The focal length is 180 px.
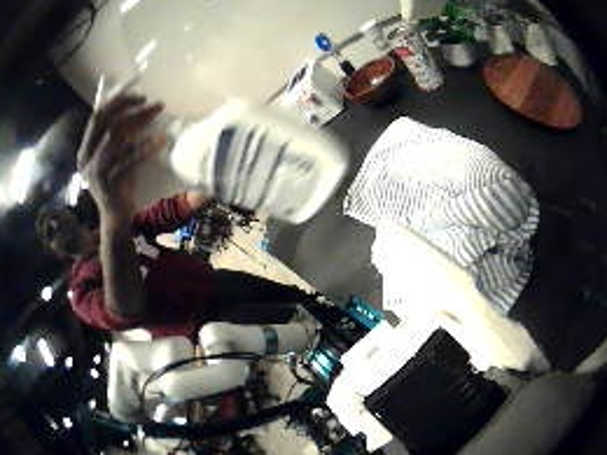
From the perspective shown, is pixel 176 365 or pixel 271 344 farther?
pixel 271 344

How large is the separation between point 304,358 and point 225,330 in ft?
0.950

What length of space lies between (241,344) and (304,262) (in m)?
0.286

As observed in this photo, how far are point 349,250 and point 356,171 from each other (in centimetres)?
22.3

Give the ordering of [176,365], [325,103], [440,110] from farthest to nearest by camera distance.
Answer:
[325,103] → [440,110] → [176,365]

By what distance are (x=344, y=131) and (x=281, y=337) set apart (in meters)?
0.684

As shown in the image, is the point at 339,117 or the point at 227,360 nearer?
the point at 227,360

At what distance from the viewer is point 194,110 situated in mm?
1413

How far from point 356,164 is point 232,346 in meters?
0.568

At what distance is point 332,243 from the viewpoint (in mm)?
462

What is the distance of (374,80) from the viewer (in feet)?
1.474

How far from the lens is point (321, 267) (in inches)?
18.55

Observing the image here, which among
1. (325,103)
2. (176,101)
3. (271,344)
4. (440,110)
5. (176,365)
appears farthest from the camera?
(176,101)

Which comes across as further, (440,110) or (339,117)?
(339,117)

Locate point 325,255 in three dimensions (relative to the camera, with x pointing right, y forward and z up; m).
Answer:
(0.060, 0.471, -0.076)

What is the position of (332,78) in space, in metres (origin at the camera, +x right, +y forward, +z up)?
(0.115, 0.601, 0.638)

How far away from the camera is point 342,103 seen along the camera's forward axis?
1.928 ft

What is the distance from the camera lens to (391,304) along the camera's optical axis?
0.916ft

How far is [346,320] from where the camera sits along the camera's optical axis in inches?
19.77

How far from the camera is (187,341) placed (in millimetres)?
340

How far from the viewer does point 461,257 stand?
18.4 centimetres

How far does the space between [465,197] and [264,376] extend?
2.441 metres

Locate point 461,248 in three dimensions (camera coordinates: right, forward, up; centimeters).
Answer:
(21.5, 18.5, -2.8)
